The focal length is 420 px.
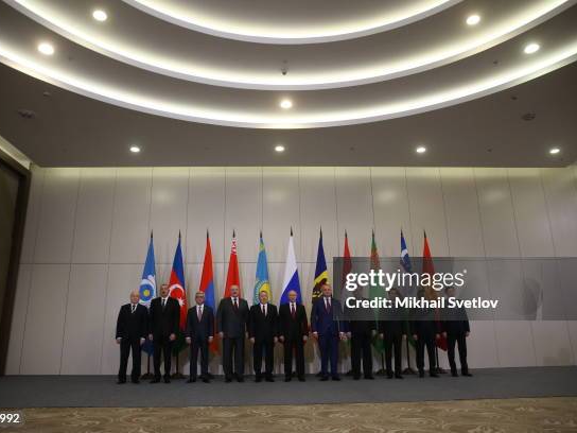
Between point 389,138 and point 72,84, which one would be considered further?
point 389,138

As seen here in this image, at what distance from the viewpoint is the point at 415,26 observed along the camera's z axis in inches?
200

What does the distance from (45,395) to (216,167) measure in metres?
4.87

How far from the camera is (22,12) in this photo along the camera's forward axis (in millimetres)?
4376

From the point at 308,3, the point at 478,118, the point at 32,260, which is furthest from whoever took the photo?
the point at 32,260

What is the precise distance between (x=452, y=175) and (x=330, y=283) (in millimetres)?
3420

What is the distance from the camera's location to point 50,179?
812cm

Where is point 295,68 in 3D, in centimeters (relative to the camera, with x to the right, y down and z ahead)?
(9, -210, 592)

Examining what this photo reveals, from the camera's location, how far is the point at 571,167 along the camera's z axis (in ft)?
28.6

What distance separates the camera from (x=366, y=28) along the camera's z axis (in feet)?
18.2

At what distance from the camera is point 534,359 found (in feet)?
25.7

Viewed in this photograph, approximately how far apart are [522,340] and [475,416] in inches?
197

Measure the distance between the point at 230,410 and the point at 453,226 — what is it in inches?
237

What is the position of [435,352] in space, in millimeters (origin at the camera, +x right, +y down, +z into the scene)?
(2556, 2376, 7367)

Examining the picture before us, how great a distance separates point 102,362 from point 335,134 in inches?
225

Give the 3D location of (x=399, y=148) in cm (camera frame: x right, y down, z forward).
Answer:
(192, -119, 732)

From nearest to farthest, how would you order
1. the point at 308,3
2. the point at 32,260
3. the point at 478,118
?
the point at 308,3
the point at 478,118
the point at 32,260

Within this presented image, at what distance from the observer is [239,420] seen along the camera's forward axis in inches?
141

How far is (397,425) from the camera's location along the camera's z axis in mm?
3389

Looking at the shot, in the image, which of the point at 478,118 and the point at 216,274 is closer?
the point at 478,118

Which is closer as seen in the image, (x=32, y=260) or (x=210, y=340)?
(x=210, y=340)

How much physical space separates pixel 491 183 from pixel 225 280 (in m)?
5.70

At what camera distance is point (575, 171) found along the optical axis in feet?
28.6
